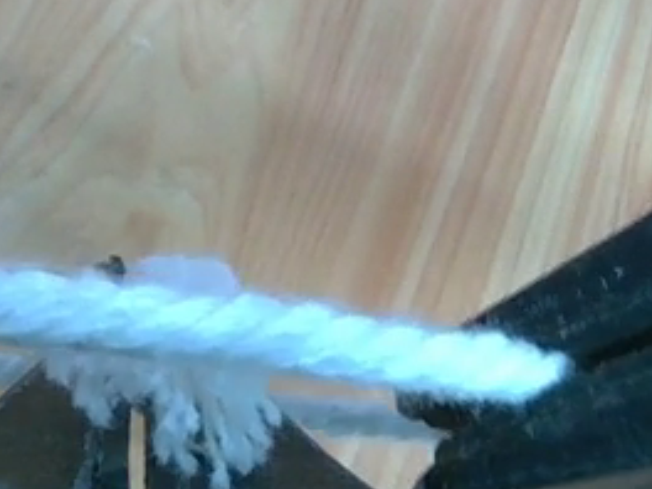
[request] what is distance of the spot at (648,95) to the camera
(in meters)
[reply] Somewhere near 0.251 meters.
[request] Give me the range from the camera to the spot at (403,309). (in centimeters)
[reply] It's roughly 21.6 centimeters from the lens.
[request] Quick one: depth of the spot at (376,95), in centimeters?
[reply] It's about 22.0 centimeters away.
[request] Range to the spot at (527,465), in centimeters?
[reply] Its depth is about 9.2 centimeters.
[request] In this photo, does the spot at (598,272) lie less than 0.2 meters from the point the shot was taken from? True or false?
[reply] true
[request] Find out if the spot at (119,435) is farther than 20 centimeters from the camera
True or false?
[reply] false
